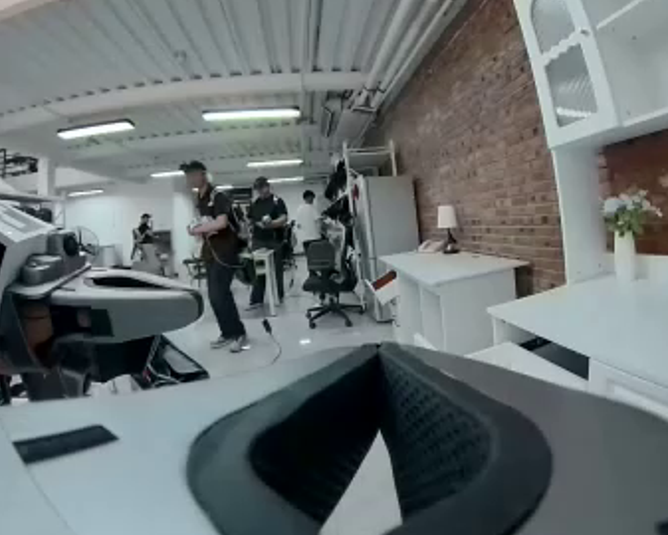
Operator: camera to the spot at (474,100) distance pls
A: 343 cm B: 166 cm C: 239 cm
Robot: B
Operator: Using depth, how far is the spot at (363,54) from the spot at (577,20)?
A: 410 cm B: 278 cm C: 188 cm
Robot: B
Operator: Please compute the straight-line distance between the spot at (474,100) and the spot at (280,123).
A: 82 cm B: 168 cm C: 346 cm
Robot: C
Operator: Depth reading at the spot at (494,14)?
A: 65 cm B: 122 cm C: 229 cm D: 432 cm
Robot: B
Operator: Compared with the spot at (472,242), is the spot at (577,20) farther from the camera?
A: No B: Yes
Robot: A
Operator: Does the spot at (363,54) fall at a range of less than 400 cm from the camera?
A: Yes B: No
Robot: A
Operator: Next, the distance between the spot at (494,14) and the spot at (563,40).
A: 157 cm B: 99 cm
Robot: B
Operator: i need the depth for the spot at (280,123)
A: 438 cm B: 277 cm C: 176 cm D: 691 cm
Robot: A
